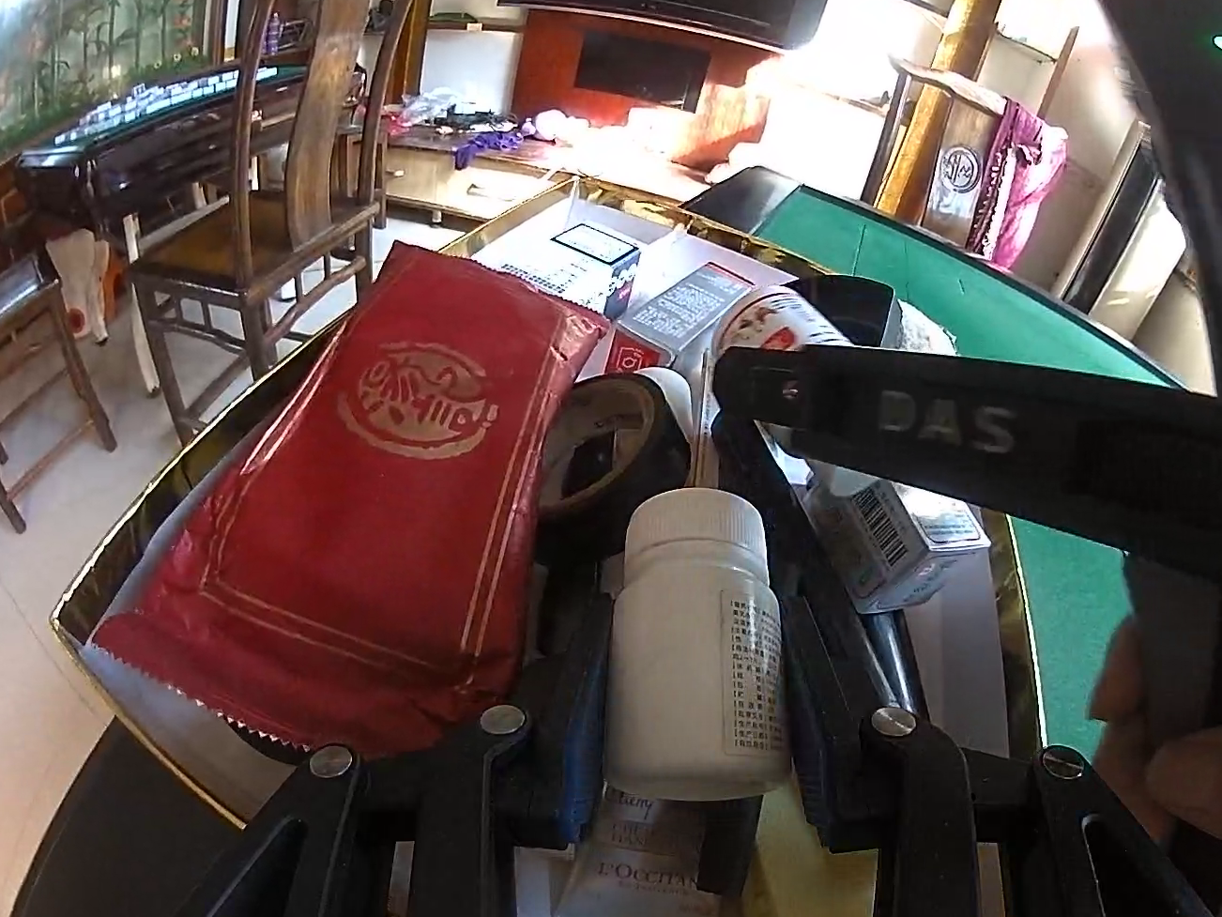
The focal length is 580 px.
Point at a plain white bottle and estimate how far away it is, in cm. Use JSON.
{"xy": [695, 643], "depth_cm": 9.4}
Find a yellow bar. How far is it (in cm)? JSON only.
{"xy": [802, 915], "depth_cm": 9.6}
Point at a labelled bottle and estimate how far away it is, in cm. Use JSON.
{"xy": [774, 328], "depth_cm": 15.5}
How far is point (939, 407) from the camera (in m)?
0.07
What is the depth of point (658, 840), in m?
0.11
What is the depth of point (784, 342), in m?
0.15
